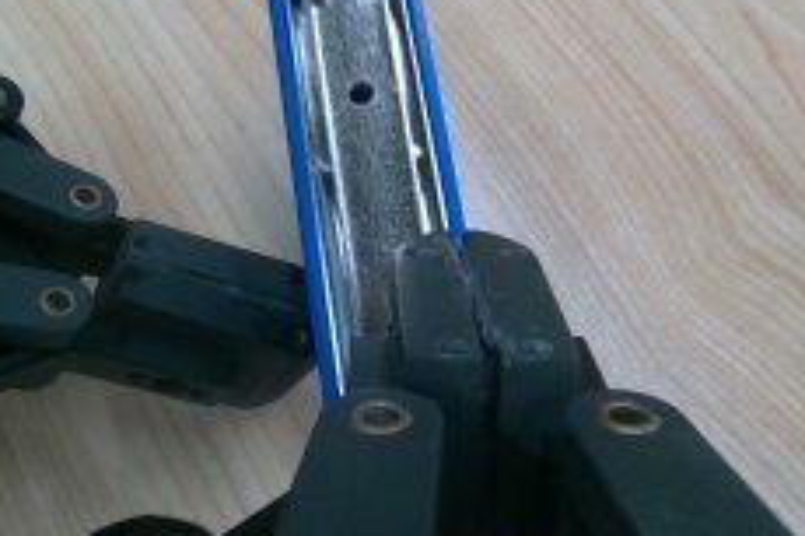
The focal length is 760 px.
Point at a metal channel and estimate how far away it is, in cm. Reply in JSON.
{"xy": [376, 166], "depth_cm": 9.8}
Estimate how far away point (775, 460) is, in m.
0.140
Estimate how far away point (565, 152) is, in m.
0.174
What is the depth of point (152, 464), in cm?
14.7
